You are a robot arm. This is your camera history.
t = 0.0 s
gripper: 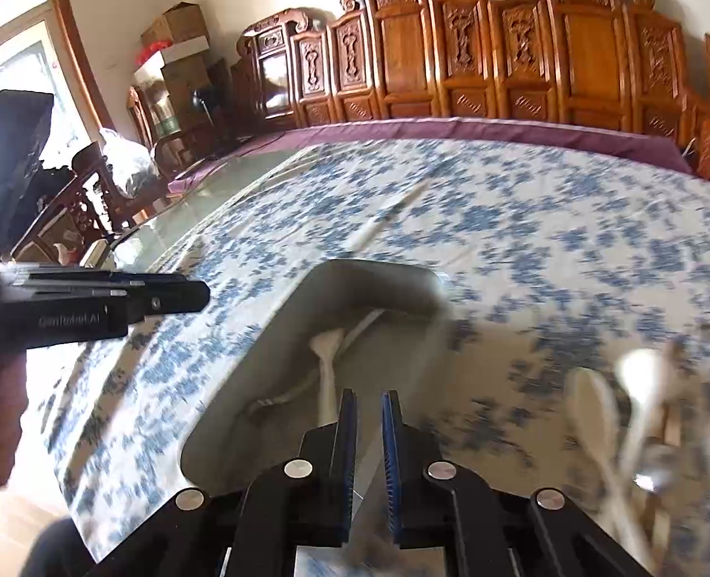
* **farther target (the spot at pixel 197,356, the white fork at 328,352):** The spot at pixel 197,356.
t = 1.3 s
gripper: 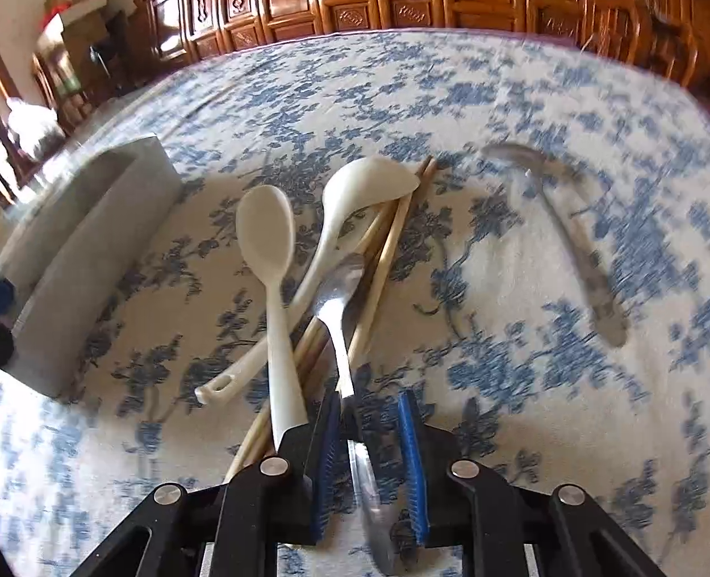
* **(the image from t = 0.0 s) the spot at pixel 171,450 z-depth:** 25 centimeters.
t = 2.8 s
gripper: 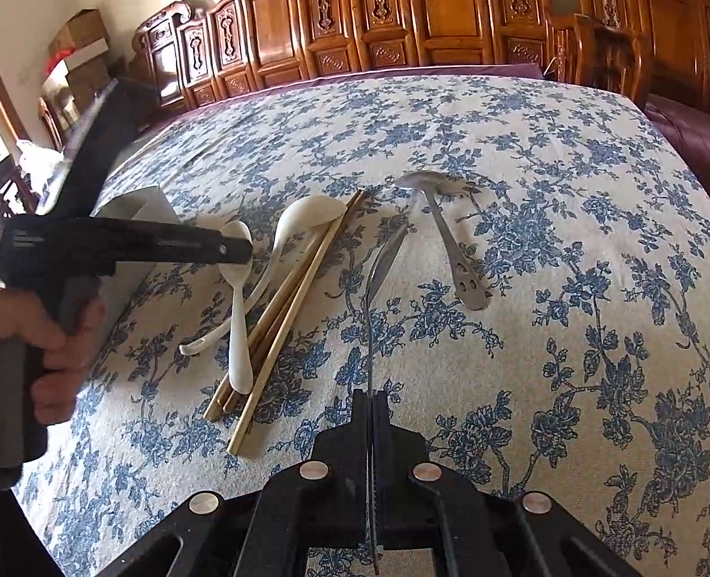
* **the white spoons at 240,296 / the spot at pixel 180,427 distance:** 10 centimeters.
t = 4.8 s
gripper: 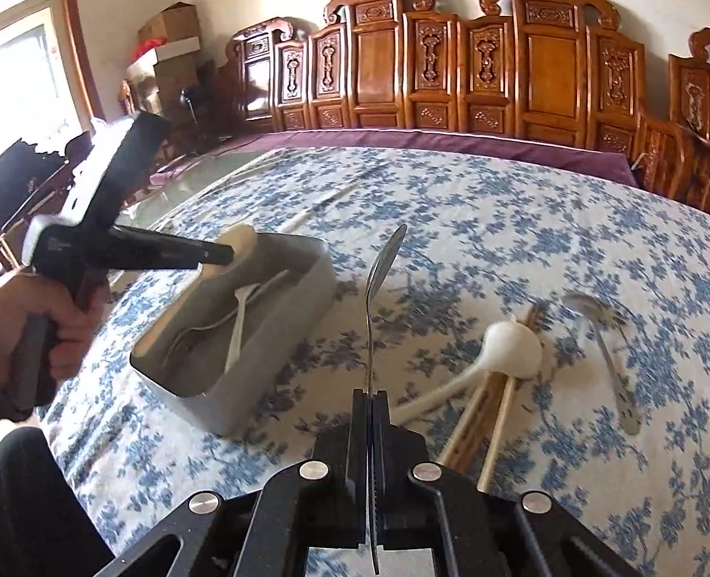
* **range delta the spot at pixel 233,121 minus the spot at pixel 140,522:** 159 centimeters.
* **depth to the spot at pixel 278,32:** 138 centimeters.
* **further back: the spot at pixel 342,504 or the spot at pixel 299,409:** The spot at pixel 299,409.
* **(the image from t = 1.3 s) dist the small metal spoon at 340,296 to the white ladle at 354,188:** 6 centimeters.
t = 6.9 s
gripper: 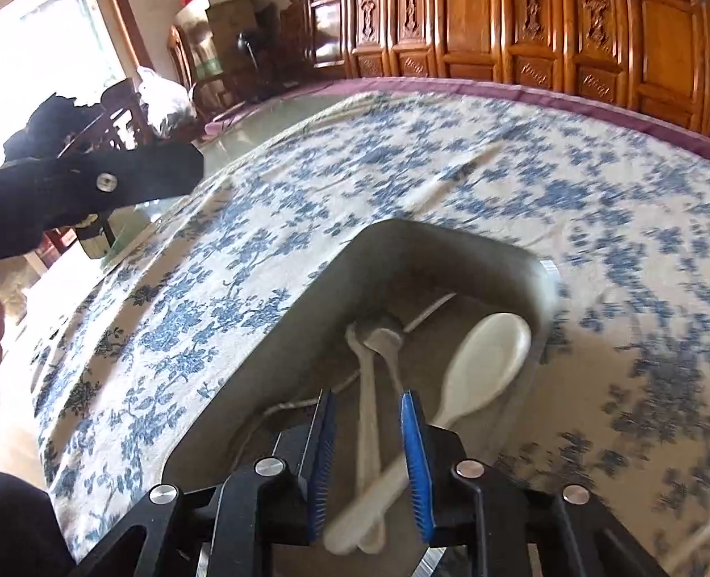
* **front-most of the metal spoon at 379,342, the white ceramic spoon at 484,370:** The white ceramic spoon.
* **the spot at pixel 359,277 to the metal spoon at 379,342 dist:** 4 centimeters.
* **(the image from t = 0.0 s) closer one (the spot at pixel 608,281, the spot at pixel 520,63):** The spot at pixel 608,281.
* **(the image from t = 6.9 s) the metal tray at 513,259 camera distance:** 18 centimeters.
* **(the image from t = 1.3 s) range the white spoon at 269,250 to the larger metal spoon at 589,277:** 16 centimeters.
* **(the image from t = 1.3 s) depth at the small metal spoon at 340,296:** 15 centimeters.
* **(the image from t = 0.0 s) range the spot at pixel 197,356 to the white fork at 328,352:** 16 centimeters.
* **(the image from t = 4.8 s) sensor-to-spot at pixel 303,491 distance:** 7 centimeters.
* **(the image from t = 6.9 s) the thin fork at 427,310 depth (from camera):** 21 centimeters.
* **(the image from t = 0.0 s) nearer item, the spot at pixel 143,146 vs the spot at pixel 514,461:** The spot at pixel 514,461.
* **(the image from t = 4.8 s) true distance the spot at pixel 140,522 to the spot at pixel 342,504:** 24 centimeters.
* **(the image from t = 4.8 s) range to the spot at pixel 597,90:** 83 centimeters.
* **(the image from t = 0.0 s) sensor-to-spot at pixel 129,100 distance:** 149 centimeters.
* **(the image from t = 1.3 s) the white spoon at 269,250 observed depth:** 18 centimeters.
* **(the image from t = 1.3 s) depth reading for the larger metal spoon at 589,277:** 14 centimeters.
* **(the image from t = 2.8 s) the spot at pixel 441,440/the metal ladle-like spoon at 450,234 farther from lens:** The metal ladle-like spoon at 450,234.
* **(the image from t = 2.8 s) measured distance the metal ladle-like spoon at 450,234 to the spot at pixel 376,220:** 6 centimeters.
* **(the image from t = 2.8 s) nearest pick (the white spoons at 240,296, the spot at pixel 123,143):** The spot at pixel 123,143.
